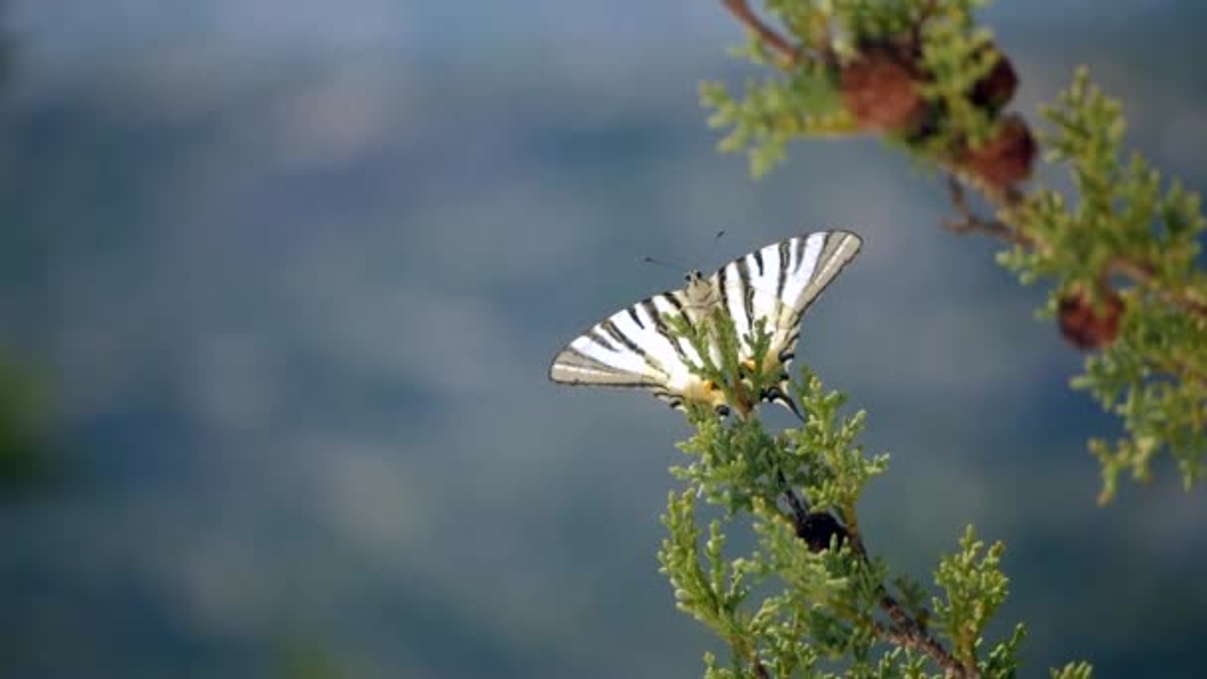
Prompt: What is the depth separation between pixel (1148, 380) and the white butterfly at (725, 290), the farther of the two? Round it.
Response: 11 cm.

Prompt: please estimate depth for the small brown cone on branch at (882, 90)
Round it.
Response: 33 cm.

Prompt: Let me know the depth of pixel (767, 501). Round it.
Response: 40 cm.

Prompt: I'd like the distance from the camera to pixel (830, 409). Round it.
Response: 40 cm.

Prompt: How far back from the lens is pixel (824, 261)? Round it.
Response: 45 cm.

